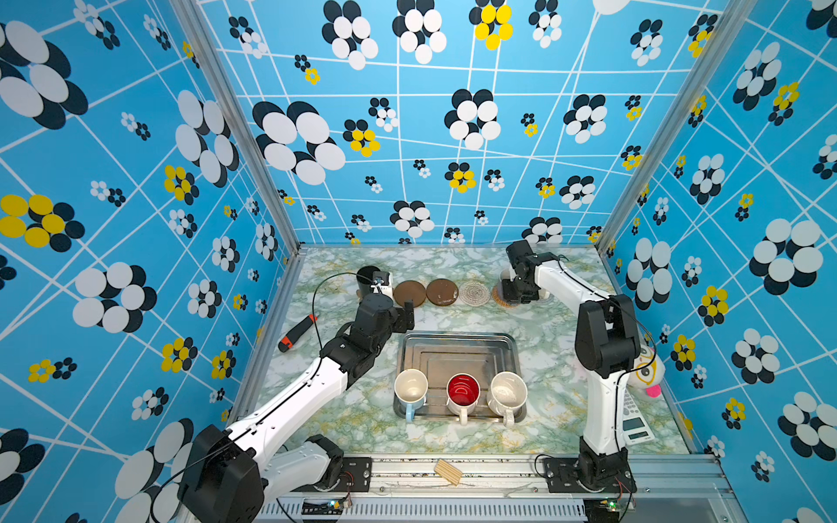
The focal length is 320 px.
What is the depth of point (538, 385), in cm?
89.3
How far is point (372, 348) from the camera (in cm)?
60.8
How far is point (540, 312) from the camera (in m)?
1.039
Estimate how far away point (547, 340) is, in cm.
97.9
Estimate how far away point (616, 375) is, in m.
0.585
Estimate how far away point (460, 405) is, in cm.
77.9
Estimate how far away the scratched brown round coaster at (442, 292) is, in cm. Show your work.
Opposite edges: (426, 292), (458, 292)
Physical size ≈ 10.7 cm
Apparent size = 458 − 426 = 32 px
Depth = focal length × physical size / apparent size = 320 × 10.7 / 32 = 107.0 cm
